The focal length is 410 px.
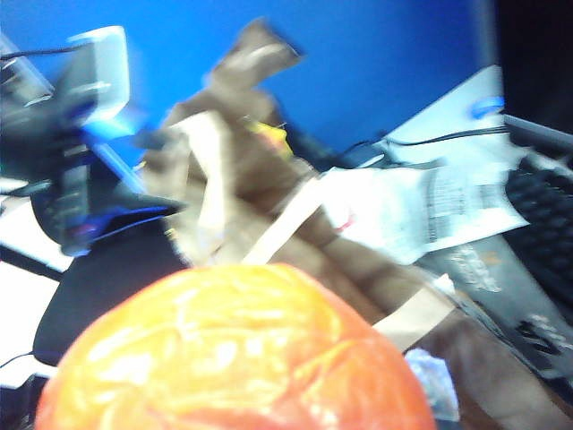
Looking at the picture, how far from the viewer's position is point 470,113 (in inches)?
25.46

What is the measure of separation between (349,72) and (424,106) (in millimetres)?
174

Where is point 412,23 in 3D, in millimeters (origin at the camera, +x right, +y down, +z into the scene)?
(173, -272, 586)

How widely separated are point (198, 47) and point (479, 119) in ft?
1.41

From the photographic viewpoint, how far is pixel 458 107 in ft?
2.18

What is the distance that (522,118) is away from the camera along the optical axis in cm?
42.7

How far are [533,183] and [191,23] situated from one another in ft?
1.46

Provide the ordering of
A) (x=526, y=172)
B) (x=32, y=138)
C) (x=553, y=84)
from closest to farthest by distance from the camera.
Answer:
(x=32, y=138) → (x=553, y=84) → (x=526, y=172)

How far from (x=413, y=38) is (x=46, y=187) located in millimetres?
527

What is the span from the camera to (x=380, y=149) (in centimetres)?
66.0

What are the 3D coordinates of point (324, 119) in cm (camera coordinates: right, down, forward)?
(4.9, -14.0, 60.4)

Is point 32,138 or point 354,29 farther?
point 354,29

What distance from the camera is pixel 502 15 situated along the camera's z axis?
0.37 m

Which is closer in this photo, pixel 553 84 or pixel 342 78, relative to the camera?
pixel 553 84

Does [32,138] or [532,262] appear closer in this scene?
[32,138]

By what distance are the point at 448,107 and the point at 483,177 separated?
17.2 centimetres

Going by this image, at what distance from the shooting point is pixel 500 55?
398 millimetres

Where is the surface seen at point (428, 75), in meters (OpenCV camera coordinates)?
(0.218, -0.220, 0.651)

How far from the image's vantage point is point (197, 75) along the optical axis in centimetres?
49.3

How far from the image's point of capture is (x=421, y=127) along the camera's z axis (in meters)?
0.67

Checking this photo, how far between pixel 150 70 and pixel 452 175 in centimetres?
41.8

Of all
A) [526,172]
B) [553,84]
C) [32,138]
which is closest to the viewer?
[32,138]

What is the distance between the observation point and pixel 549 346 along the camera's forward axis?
38.8 cm
